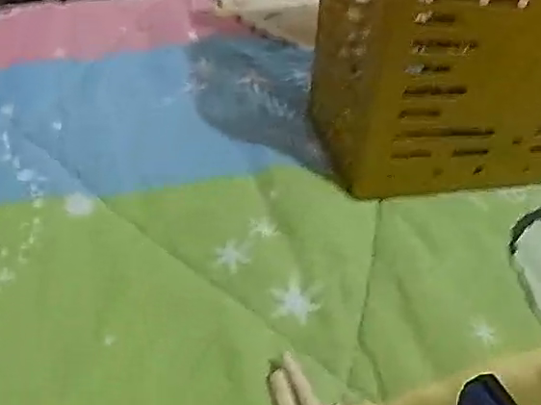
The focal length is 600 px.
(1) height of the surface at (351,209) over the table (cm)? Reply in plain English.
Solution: The surface at (351,209) is 0.0 centimeters above the table.
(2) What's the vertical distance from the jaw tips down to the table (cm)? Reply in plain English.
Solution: To bring its tips level with the table, the hand must descend 4.7 centimeters.
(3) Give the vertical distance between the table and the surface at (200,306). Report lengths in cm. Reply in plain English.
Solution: Measured up from the table, the surface at (200,306) is at 0.0 centimeters.
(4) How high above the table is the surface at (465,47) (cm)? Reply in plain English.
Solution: Measured up from the table, the surface at (465,47) is at 6.6 centimeters.
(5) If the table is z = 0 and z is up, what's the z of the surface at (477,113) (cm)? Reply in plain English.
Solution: Measured up from the table, the surface at (477,113) is at 3.7 centimeters.
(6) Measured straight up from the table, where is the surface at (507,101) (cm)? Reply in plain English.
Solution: Relative to the table, the height of the surface at (507,101) is 4.3 centimeters.
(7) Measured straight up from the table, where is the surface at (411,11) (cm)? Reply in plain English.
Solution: The surface at (411,11) is 8.1 centimeters above the table.
